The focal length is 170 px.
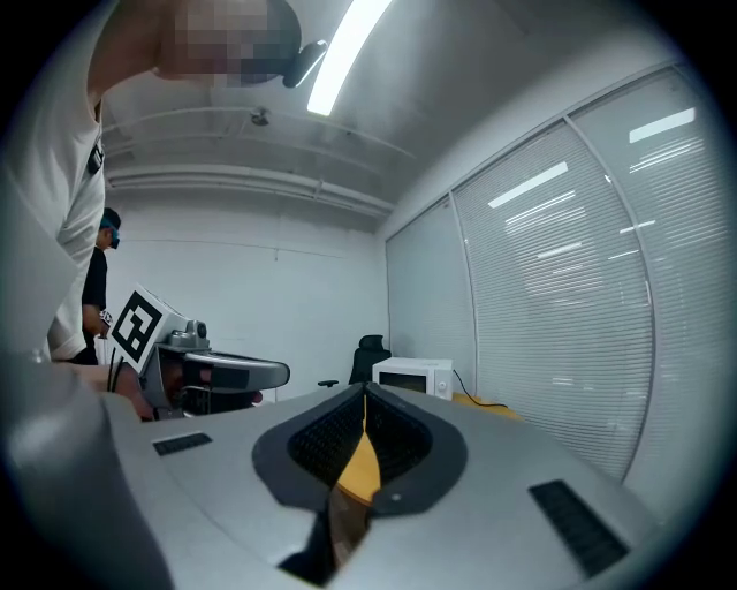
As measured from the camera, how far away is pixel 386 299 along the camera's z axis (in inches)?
84.98

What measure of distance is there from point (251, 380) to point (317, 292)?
1.894 meters

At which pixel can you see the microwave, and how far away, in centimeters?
(417,375), 83.3 centimeters

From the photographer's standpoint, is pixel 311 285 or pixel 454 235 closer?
pixel 454 235

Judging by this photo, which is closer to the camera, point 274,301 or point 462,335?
point 462,335

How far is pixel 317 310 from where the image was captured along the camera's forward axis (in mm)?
1933

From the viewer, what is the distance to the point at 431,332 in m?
1.486

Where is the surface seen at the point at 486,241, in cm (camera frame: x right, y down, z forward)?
(83.3, -39.5, 105.7)

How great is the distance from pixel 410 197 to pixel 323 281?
141.5 centimetres

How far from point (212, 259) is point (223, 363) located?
215.5 centimetres

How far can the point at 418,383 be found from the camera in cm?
82.4

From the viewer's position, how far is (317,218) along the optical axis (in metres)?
2.140

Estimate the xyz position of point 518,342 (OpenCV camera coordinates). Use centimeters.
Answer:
(89.4, 26.9, 82.7)

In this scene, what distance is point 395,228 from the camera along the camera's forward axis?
203.8 centimetres

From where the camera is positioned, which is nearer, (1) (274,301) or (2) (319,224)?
(1) (274,301)

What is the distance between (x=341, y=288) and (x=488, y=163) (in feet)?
6.262

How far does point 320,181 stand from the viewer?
1623 millimetres

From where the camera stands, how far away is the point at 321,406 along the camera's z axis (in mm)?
69
